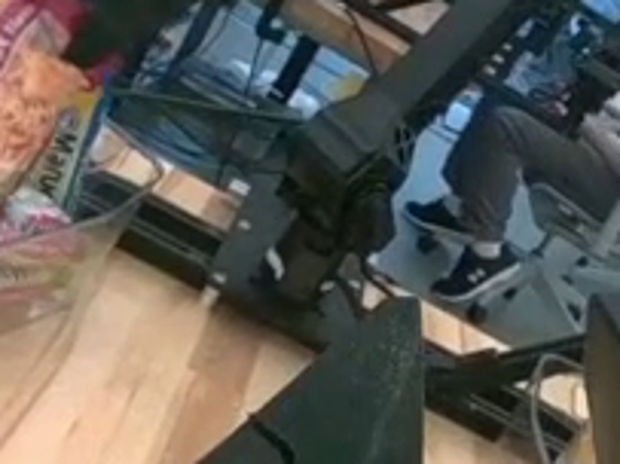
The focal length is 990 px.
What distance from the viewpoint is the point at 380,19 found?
1978mm

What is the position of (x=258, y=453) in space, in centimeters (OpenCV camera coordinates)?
(-0.3, 1.5, 7.1)

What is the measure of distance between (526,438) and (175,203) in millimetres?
345

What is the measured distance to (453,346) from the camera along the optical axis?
2.888 ft

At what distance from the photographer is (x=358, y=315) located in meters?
0.78

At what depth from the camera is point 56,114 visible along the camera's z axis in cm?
56.2

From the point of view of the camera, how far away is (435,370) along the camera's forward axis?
2.581 feet

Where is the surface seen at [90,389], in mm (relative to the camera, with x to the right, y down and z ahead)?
(-127, 91, 607)

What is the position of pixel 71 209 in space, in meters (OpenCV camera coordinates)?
(-0.144, -0.015, 0.630)

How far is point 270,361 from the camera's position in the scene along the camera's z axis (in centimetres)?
72.9

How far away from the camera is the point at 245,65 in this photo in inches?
124.33

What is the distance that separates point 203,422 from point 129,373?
5.5 cm

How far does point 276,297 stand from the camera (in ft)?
2.51

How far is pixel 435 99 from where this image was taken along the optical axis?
2.397 ft
